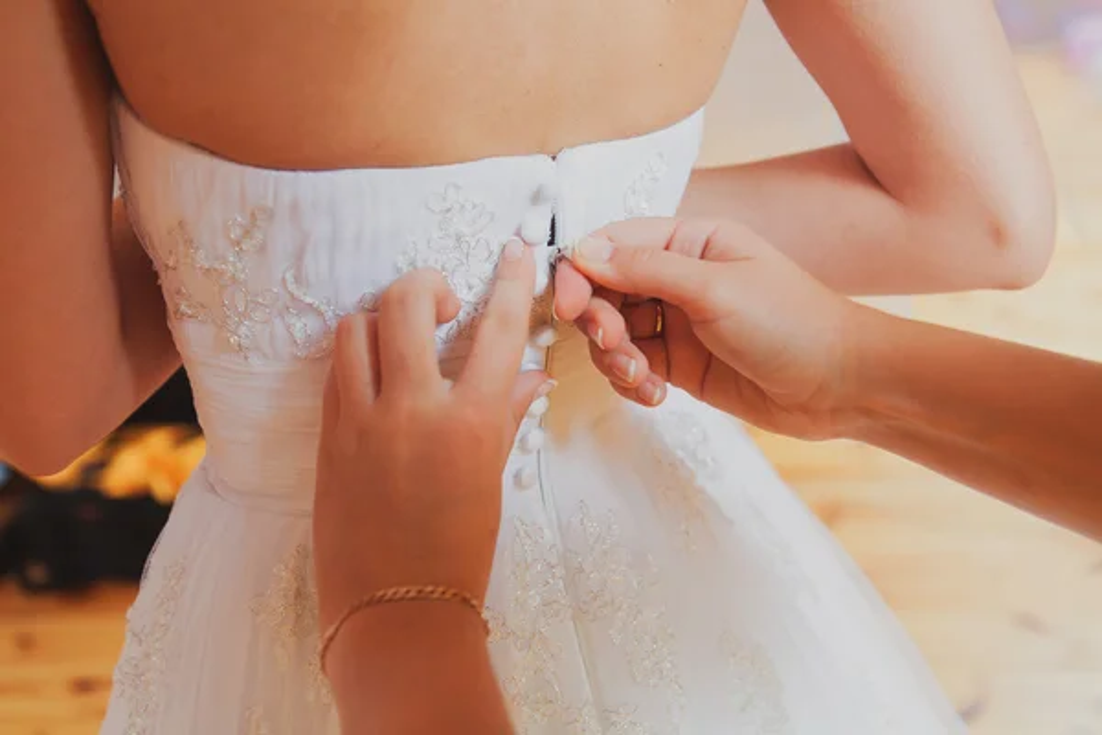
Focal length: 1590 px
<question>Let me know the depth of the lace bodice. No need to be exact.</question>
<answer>0.69 m.</answer>
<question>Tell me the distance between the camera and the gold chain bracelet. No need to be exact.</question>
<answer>0.62 m.</answer>
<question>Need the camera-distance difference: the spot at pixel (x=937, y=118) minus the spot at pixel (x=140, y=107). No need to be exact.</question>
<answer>0.11 m.</answer>
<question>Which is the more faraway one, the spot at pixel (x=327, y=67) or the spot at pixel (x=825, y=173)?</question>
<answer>The spot at pixel (x=825, y=173).</answer>
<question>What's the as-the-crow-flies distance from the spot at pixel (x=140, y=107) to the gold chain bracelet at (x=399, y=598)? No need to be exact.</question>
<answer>0.24 m.</answer>
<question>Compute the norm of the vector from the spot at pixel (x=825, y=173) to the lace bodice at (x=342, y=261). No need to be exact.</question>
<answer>0.29 m.</answer>
